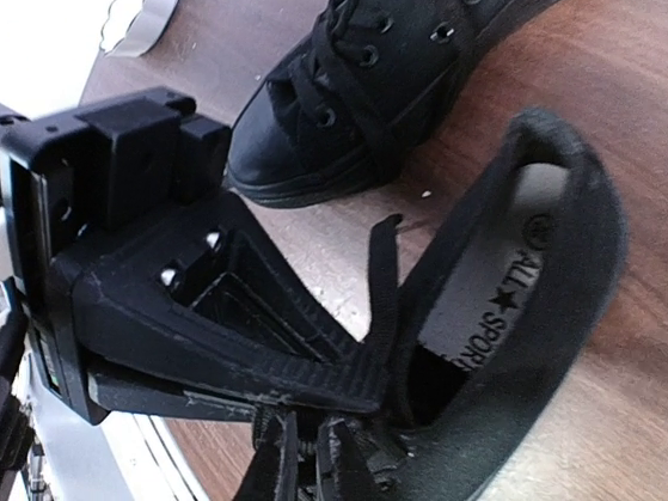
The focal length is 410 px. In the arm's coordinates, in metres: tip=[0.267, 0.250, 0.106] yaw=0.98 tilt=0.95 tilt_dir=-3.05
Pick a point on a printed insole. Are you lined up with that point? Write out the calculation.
Printed insole: at (476, 312)
Spot straight below the gripper: (309, 427)
Error right in the image ≈ 0.023 m
Error up in the image ≈ 0.028 m
Image right, in the arm's axes = (cos(yaw), sin(yaw)) = (cos(0.98), sin(0.98)) = (0.557, 0.830)
Image up, in the arm's axes = (-sin(yaw), cos(yaw)) = (-0.830, 0.557)
Move = error right * image right + error up * image up = 0.023 * (0.557, 0.830) + 0.028 * (-0.830, 0.557) = (-0.010, 0.035) m
New position = tip + move = (0.267, 0.250) + (-0.010, 0.035) = (0.257, 0.285) m
Distance to move = sqrt((-0.010)^2 + 0.035^2) = 0.036 m
Lined up (within 0.02 m)? 0.036 >= 0.02, so no
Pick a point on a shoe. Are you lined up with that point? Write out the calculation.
Shoe: at (330, 127)
Spot straight below the gripper: (309, 427)
Error right in the image ≈ -0.025 m (measured in the arm's xy plane; from this camera angle, the point appears right of the landing spot)
Error up in the image ≈ 0.109 m
Image right, in the arm's axes = (cos(yaw), sin(yaw)) = (cos(0.98), sin(0.98)) = (0.557, 0.830)
Image up, in the arm's axes = (-sin(yaw), cos(yaw)) = (-0.830, 0.557)
Move = error right * image right + error up * image up = -0.025 * (0.557, 0.830) + 0.109 * (-0.830, 0.557) = (-0.104, 0.040) m
New position = tip + move = (0.267, 0.250) + (-0.104, 0.040) = (0.163, 0.290) m
Distance to move = sqrt((-0.104)^2 + 0.040^2) = 0.111 m
Lined up (within 0.02 m)? 0.111 >= 0.02, so no
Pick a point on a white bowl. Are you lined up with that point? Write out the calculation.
White bowl: at (141, 11)
Spot straight below the gripper: (309, 427)
Error right in the image ≈ -0.261 m
Error up in the image ≈ 0.340 m
Image right, in the arm's axes = (cos(yaw), sin(yaw)) = (cos(0.98), sin(0.98)) = (0.557, 0.830)
Image up, in the arm's axes = (-sin(yaw), cos(yaw)) = (-0.830, 0.557)
Move = error right * image right + error up * image up = -0.261 * (0.557, 0.830) + 0.340 * (-0.830, 0.557) = (-0.428, -0.027) m
New position = tip + move = (0.267, 0.250) + (-0.428, -0.027) = (-0.161, 0.223) m
Distance to move = sqrt((-0.428)^2 + (-0.027)^2) = 0.429 m
Lined up (within 0.02 m)? 0.429 >= 0.02, so no
